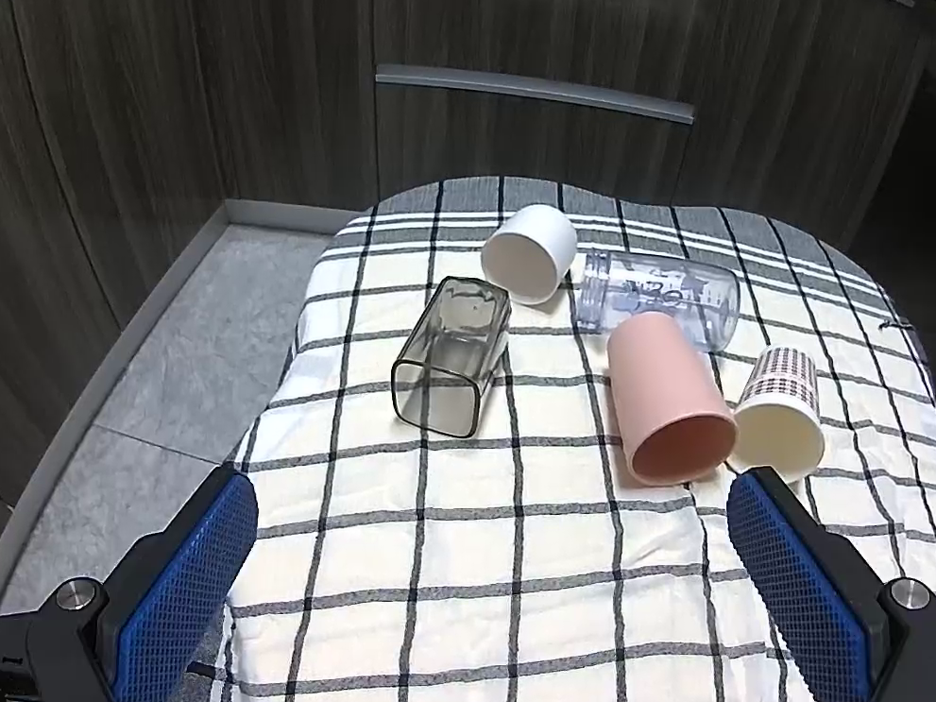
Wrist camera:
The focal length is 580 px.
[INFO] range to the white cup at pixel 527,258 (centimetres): 45
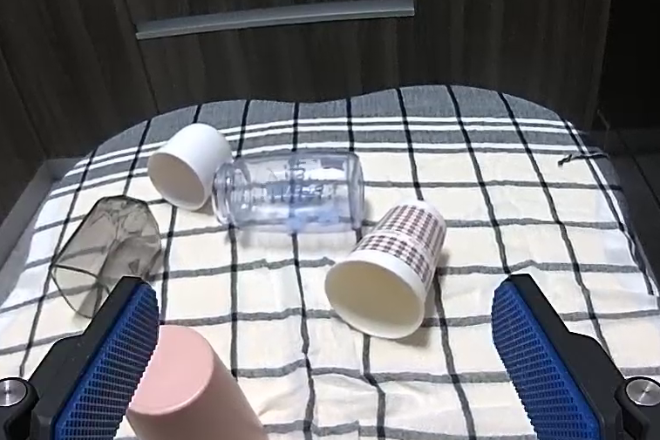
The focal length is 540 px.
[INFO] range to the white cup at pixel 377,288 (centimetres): 35
